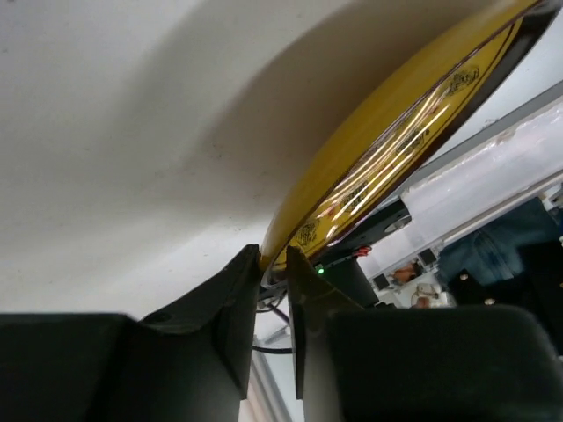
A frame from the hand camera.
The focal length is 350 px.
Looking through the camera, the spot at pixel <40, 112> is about 8 cm away.
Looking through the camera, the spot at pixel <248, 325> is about 11 cm away.
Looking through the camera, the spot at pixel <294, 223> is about 12 cm away.
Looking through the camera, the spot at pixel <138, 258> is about 18 cm away.
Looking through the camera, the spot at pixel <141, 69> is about 9 cm away.
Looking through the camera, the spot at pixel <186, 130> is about 11 cm away.
